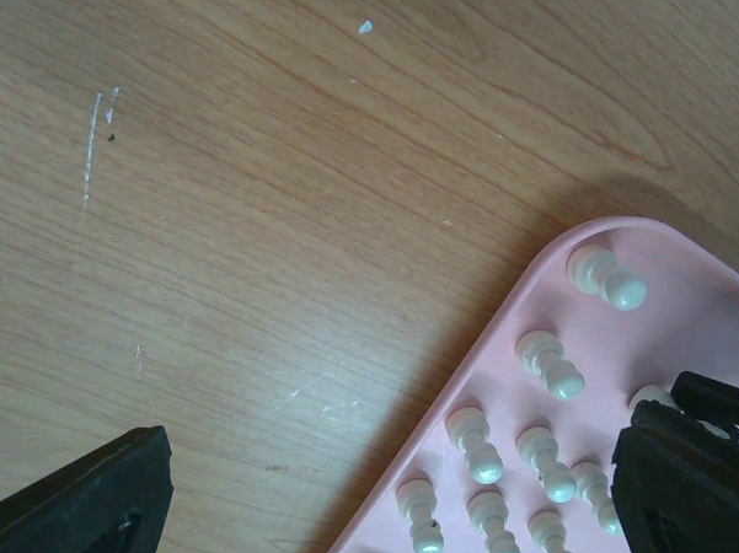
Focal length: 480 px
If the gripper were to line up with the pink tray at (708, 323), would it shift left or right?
right

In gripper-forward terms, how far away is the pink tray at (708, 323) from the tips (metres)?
0.09

